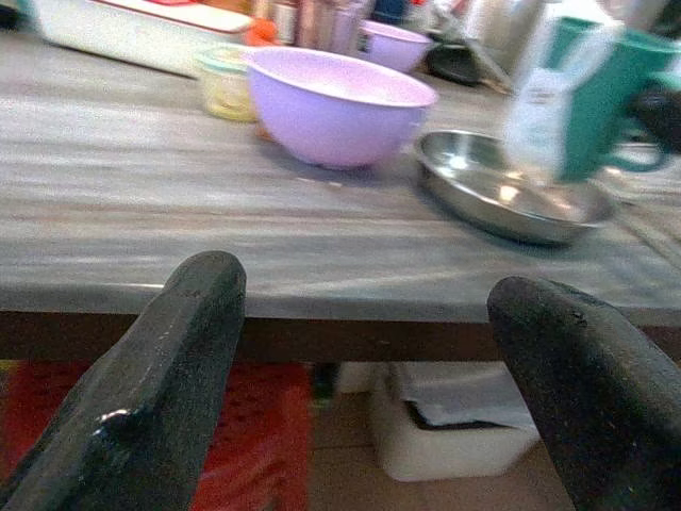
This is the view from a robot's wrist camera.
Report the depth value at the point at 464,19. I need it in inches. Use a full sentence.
From the lens, the point at 464,19 is about 30 inches away.

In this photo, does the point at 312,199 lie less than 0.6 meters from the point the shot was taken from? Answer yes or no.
yes

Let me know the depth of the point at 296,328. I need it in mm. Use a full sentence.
The point at 296,328 appears at a camera distance of 210 millimeters.

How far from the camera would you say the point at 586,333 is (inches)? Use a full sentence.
The point at 586,333 lies at roughly 3 inches from the camera.

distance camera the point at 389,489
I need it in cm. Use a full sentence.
In camera coordinates, the point at 389,489 has a depth of 88 centimeters.

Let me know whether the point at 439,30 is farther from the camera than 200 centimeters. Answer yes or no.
no

